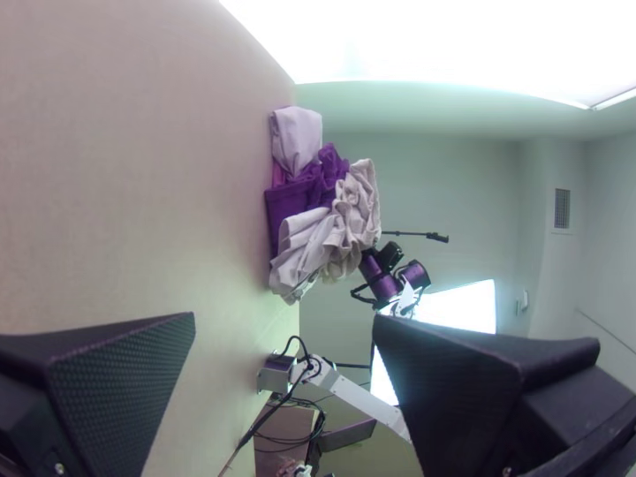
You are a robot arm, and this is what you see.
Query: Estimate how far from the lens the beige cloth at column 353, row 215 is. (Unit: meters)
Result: 0.557 meters from the camera.
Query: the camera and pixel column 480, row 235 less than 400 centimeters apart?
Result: yes
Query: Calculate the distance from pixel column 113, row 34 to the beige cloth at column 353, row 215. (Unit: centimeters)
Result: About 47.0 centimeters.
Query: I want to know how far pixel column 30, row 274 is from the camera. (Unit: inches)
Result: Close to 5.3 inches.
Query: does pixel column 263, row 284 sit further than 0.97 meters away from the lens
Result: no
